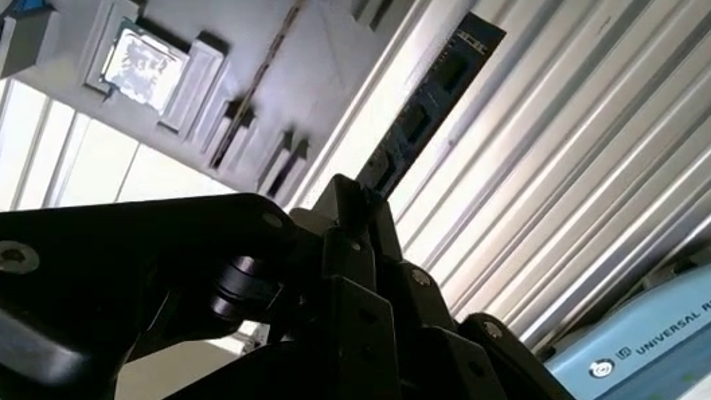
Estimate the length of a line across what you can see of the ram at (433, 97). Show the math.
Real size ~ 5.4 cm
Endpoints: (370, 186), (487, 22)
Size in pixels = sqrt((487 - 370)**2 + (186 - 22)**2) = 201 px
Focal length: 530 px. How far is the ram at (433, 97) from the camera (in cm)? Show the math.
Distance = focal length * real size / size in pixels = 530 * 5.4 / 201 = 14.2 cm
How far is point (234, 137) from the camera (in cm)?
28.7
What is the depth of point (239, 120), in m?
0.290
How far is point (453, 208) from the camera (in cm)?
34.2
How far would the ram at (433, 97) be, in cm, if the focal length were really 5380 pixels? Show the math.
Distance = focal length * real size / size in pixels = 5380 * 5.4 / 201 = 144.5 cm
